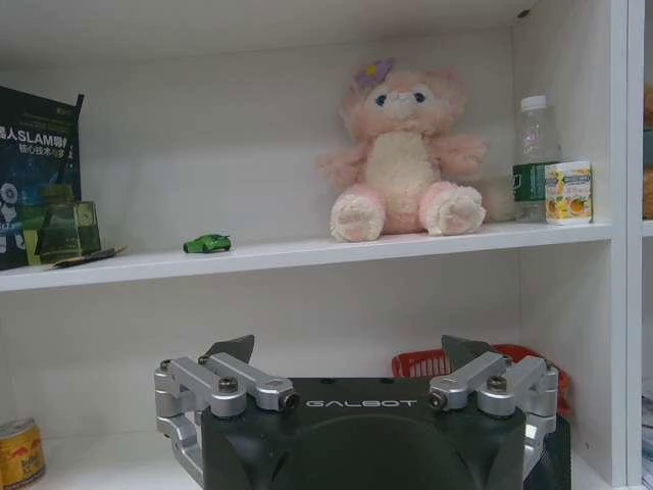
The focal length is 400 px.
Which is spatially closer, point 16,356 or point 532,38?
point 532,38

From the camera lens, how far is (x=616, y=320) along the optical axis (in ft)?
1.62

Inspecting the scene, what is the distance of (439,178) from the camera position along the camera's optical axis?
59.1 cm

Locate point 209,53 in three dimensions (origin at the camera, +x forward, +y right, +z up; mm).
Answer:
(674, -201, 334)

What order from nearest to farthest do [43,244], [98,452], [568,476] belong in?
[568,476] < [43,244] < [98,452]

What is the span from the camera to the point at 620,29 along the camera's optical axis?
0.46 meters

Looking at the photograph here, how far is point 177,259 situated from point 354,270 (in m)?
0.33

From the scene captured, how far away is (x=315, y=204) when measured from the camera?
71.4cm

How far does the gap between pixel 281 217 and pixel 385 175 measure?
223 millimetres

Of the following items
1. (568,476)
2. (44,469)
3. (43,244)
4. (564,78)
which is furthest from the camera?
(44,469)

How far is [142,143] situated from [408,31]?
19.34 inches

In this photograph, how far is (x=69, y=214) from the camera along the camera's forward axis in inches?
22.98

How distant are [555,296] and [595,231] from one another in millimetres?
168

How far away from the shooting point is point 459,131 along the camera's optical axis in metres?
0.70

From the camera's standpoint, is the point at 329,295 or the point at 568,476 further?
the point at 329,295

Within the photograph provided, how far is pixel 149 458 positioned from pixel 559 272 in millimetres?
728

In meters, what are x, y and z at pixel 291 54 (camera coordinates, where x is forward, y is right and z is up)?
(0.682, -0.063, 0.335)

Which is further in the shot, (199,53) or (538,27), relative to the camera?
(199,53)

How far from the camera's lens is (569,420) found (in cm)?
60.6

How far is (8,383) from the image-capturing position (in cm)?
74.2

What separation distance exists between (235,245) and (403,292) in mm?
311

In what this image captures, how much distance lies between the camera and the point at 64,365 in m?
0.75

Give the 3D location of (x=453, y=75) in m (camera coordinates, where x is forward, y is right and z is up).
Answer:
(0.621, 0.194, 0.274)
